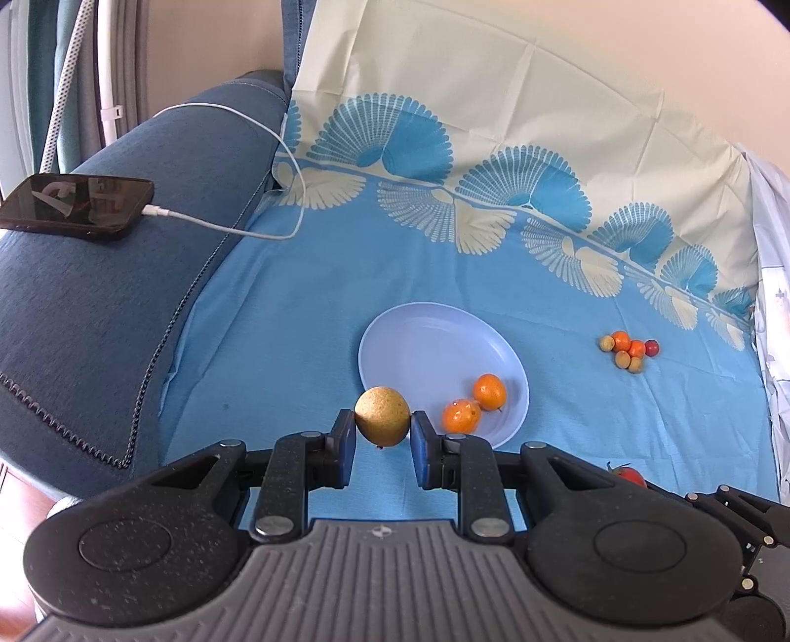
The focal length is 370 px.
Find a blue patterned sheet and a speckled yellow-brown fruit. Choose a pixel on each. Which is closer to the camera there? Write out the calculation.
Blue patterned sheet: at (503, 246), depth ≈ 60.6 cm
Speckled yellow-brown fruit: at (382, 413), depth ≈ 13.2 cm
Comparison: 13.2 < 60.6
Closer: speckled yellow-brown fruit
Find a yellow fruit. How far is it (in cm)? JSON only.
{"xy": [623, 359], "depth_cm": 48.1}
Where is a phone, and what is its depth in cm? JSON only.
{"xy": [97, 208], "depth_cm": 21.3}
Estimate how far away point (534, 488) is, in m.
0.08
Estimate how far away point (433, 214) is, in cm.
59.2
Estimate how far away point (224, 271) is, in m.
0.41
